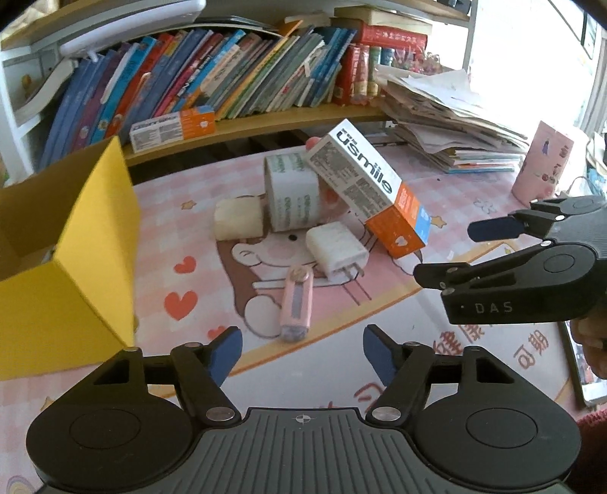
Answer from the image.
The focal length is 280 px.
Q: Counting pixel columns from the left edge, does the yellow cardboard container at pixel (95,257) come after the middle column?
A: no
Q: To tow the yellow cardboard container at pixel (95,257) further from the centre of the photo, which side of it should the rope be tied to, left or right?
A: left
